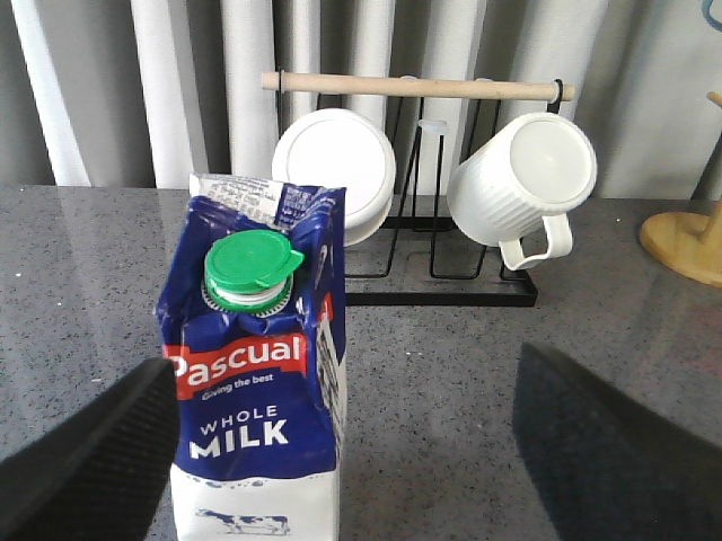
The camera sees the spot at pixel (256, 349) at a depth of 19.4 centimeters.
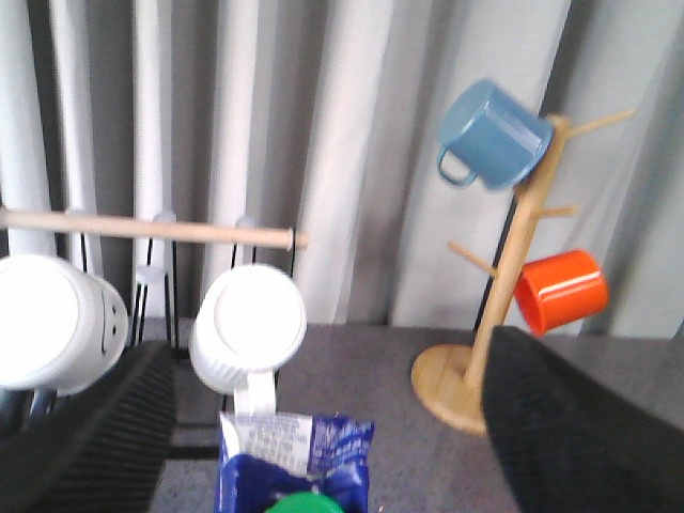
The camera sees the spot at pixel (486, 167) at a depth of 44.8 centimeters.
